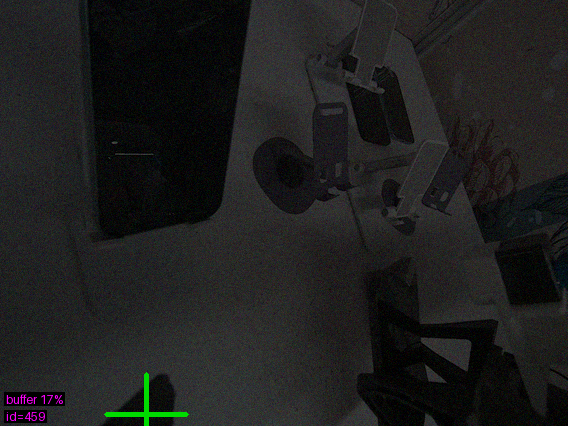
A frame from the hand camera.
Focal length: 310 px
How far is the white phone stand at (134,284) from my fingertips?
Around 17.6 cm, I'd say.
